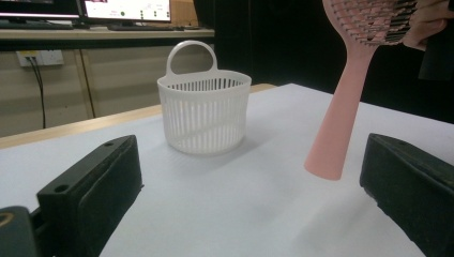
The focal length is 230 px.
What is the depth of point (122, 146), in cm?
7.9
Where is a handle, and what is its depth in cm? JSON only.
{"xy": [339, 117], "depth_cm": 18.0}
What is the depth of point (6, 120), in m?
1.123
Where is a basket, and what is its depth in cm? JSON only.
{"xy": [203, 109], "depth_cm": 28.6}
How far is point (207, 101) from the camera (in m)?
0.281
